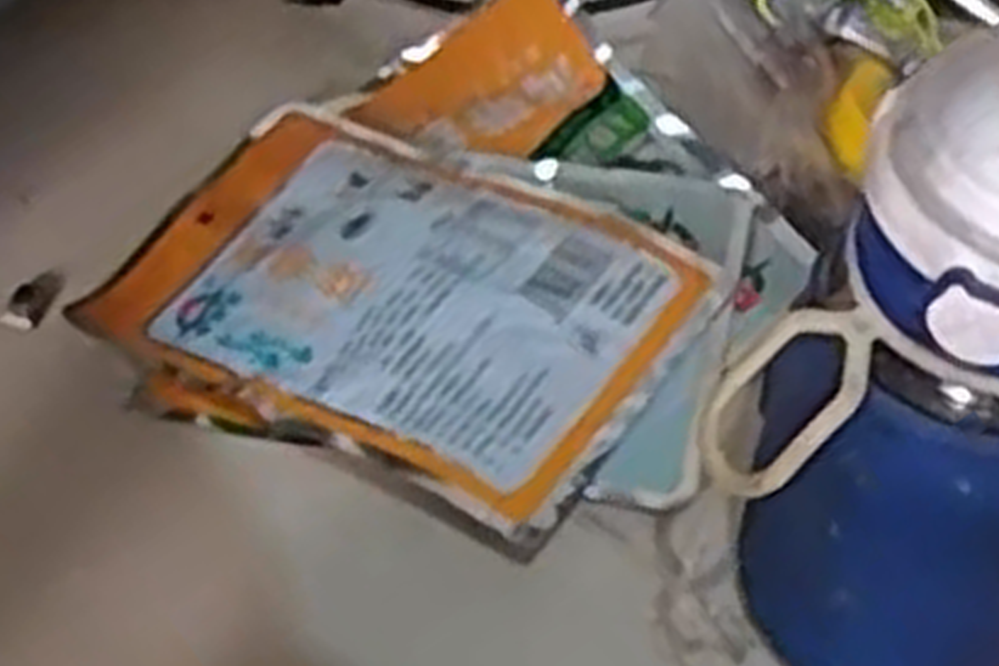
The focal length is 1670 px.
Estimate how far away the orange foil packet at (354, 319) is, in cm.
51.4
